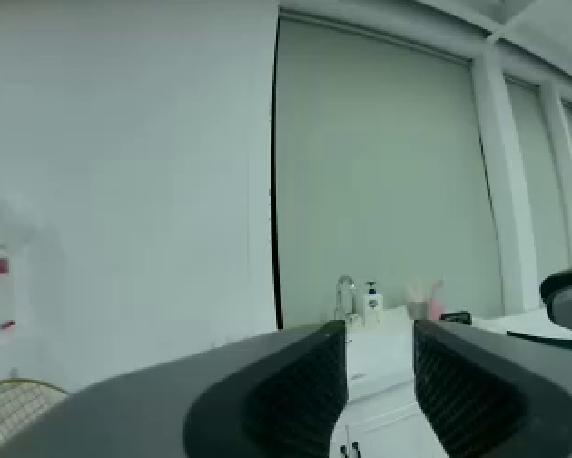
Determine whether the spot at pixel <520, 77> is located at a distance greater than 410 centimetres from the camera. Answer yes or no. no
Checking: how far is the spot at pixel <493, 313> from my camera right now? 153.3 centimetres
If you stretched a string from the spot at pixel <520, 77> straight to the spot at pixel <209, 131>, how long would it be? 274.8 centimetres
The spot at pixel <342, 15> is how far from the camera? 142.1 centimetres
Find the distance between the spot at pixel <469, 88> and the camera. 164.0 centimetres
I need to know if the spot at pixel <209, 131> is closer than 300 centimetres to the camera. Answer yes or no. yes
